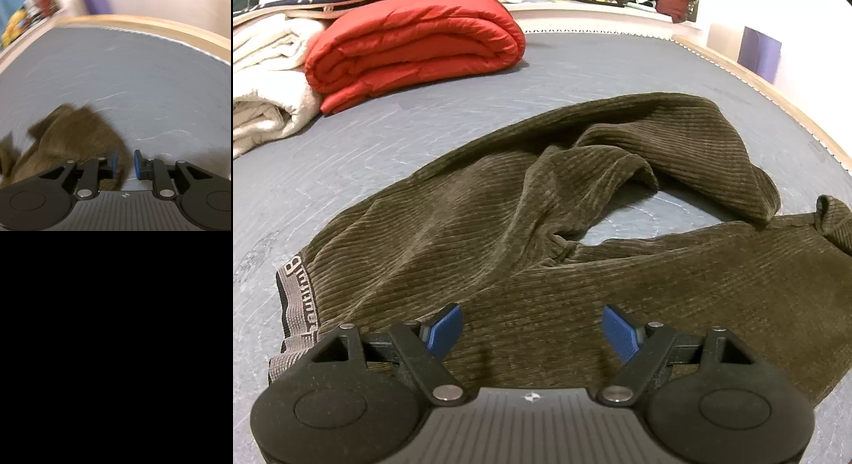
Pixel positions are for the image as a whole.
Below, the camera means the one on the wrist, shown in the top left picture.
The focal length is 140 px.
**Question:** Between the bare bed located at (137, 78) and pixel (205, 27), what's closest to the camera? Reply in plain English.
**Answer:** I'd say the bare bed located at (137, 78).

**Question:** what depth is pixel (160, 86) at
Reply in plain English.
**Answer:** Somewhere near 33.4 cm.

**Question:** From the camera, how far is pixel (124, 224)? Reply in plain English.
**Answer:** Approximately 3.9 cm.

